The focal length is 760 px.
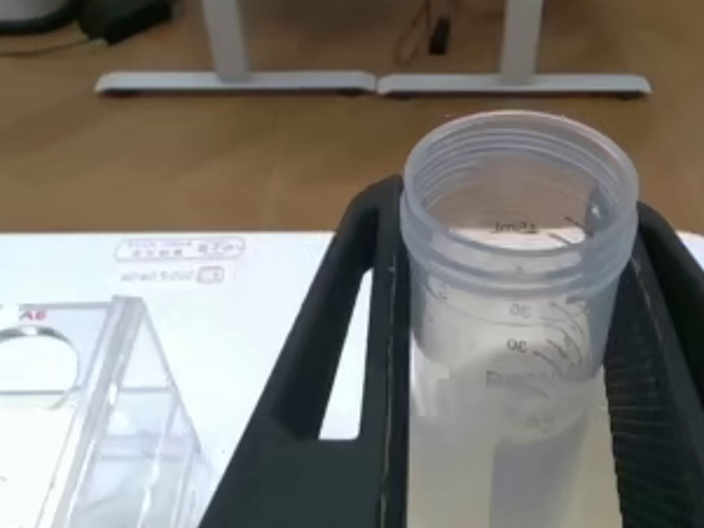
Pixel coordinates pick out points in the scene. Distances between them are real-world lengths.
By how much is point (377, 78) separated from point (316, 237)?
1.400 m

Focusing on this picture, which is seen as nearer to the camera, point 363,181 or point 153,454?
point 153,454

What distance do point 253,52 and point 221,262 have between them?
156.3 centimetres

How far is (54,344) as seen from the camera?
0.189 meters

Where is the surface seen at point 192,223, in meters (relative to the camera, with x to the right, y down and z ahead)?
(-0.273, -0.073, 1.377)

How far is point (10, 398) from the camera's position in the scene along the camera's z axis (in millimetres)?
181

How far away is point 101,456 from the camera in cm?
17.0

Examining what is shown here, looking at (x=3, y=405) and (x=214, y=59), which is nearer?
(x=3, y=405)

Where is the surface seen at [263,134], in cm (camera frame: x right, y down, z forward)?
(-17.2, -26.1, 154.9)

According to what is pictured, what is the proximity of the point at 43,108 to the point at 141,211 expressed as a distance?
42.4cm

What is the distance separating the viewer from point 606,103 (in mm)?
1569

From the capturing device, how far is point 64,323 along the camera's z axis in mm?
191

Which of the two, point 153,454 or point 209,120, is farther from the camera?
point 209,120

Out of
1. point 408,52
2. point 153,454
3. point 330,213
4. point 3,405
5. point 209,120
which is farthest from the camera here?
point 408,52

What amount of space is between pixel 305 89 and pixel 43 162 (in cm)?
53.4

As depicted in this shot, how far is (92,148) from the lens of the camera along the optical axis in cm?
154.7

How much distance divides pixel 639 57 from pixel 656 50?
0.059m

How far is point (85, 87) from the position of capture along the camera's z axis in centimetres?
169.7

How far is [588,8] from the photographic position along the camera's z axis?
1857 mm

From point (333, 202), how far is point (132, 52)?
0.716 meters

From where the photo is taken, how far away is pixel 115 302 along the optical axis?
0.190 meters

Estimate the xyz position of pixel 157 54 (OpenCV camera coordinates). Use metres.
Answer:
(-0.434, -0.478, 1.780)

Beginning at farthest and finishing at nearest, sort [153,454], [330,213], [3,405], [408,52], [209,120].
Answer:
[408,52] → [209,120] → [330,213] → [153,454] → [3,405]
